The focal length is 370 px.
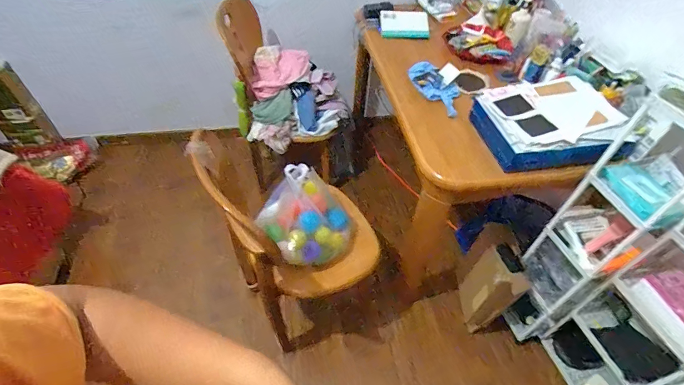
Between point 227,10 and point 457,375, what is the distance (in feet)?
5.380

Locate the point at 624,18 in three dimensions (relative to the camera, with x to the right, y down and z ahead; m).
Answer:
(0.903, -0.555, 1.167)

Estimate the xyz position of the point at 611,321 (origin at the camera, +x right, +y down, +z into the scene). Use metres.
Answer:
(0.868, 0.416, 1.176)

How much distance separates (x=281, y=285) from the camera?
109.6 centimetres

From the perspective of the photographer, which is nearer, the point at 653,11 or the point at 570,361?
the point at 653,11

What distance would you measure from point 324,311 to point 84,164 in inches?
62.17

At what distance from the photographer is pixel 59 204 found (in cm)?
152.9

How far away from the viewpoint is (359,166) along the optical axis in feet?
6.608

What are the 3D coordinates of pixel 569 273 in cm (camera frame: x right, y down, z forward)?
(73.0, 26.0, 117.4)

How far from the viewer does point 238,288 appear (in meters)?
1.592

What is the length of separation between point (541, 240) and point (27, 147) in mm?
2621

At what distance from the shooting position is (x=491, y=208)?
1.472 m

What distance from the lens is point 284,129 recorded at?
155.7cm

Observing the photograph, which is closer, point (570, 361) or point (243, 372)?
point (243, 372)

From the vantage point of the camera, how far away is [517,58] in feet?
4.174

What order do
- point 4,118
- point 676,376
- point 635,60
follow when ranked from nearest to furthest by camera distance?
point 676,376 → point 635,60 → point 4,118

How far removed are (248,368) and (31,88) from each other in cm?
257.5

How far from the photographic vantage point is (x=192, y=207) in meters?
1.838

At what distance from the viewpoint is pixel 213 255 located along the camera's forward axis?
5.799ft

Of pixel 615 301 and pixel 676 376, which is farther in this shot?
pixel 615 301

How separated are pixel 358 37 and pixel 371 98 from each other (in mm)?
367

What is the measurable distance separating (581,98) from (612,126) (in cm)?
11.0

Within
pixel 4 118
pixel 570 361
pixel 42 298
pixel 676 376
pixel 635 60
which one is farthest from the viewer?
pixel 4 118
